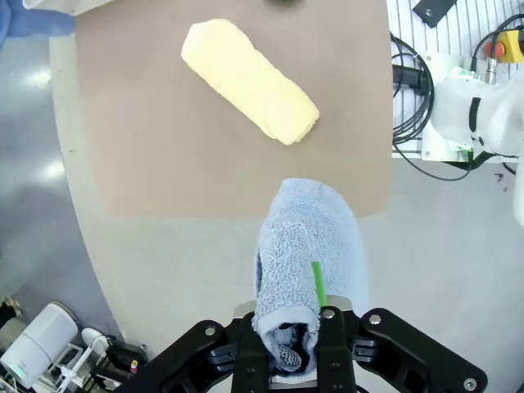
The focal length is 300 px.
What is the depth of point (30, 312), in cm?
244.5
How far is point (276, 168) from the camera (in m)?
0.511
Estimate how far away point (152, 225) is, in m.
1.659
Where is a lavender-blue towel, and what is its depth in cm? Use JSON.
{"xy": [307, 237], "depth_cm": 15.2}
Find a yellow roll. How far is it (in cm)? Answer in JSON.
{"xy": [247, 79], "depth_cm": 39.6}
